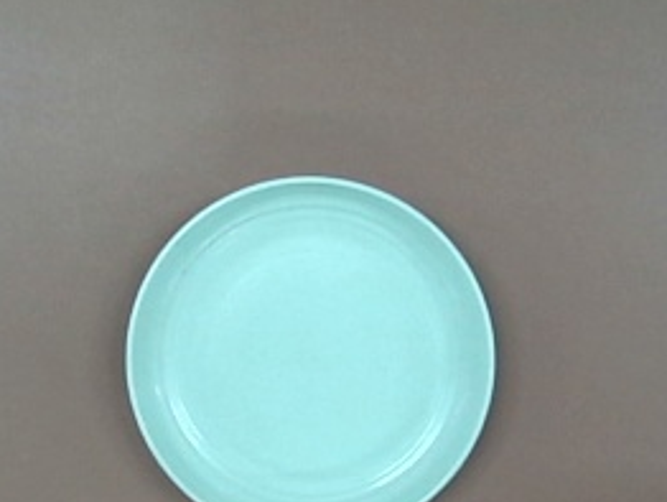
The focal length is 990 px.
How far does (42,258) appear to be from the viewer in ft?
1.822

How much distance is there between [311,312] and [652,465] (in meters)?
0.213

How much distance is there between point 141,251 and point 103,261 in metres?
0.022

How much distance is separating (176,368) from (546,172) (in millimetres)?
230

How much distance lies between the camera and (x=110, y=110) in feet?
1.819

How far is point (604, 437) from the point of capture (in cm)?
55.1

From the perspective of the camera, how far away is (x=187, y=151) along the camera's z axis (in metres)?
0.554

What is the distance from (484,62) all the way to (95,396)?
11.17 inches

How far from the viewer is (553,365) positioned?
21.70 inches

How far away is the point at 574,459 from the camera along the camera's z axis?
0.551 metres

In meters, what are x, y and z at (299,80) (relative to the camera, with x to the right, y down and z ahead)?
(-0.019, -0.090, 0.553)

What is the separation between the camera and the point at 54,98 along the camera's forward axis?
55.5 centimetres

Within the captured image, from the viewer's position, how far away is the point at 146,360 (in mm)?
533

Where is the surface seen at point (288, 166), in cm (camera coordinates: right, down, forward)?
(-2.5, -4.4, 55.3)

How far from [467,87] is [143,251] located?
7.80 inches

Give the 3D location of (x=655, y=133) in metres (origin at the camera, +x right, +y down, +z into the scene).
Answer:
(0.175, -0.062, 0.550)

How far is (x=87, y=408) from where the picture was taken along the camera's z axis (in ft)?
1.823

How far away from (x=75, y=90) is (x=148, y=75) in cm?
4.1
